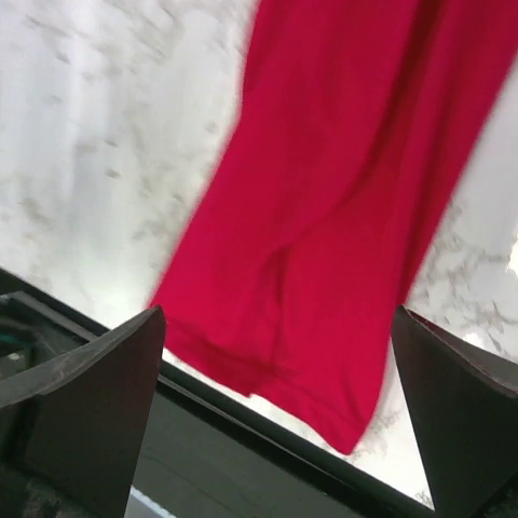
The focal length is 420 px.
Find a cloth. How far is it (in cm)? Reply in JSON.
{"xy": [368, 96], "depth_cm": 24.3}
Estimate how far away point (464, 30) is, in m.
0.216
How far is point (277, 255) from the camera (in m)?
0.289
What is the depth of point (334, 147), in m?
0.256
